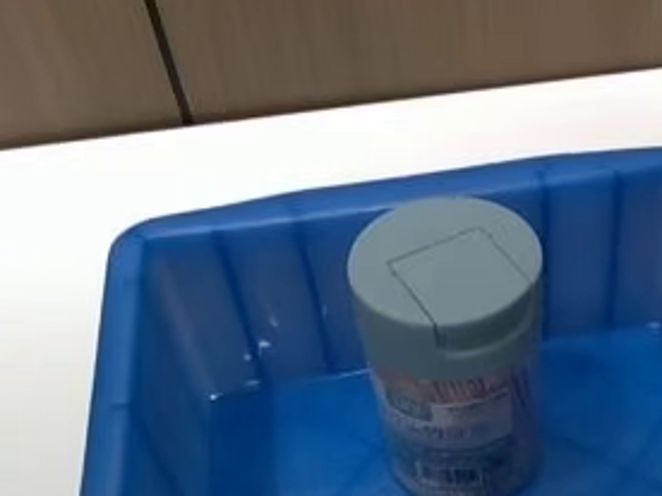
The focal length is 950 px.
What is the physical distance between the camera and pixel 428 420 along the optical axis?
0.234m

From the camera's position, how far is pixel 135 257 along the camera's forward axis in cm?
26.3

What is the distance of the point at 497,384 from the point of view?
22.7 centimetres

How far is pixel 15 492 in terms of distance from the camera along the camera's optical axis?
0.984 feet

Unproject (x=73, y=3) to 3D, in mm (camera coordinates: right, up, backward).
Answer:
(-100, 96, -411)

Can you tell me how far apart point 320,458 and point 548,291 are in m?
0.088

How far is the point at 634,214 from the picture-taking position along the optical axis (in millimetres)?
279

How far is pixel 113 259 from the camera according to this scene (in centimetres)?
26.3

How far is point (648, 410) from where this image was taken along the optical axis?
280 millimetres

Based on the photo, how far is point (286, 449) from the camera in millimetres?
288

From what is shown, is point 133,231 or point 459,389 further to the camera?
point 133,231

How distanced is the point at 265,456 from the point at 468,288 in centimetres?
10.1

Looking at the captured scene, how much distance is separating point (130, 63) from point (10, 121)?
5.9 cm

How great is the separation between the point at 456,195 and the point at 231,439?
102mm

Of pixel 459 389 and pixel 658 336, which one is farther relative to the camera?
pixel 658 336

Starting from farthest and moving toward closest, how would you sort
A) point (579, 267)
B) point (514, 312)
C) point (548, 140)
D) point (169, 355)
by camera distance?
1. point (548, 140)
2. point (579, 267)
3. point (169, 355)
4. point (514, 312)

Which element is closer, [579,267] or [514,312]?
[514,312]

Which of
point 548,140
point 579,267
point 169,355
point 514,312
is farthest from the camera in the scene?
point 548,140

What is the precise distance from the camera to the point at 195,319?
286 mm

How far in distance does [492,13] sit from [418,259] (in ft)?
0.753

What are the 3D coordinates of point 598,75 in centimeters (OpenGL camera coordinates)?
(12.7, 8.3, -44.7)

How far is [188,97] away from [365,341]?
23.8 cm

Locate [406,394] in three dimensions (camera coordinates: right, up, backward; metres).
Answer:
(0.018, -0.036, -0.230)
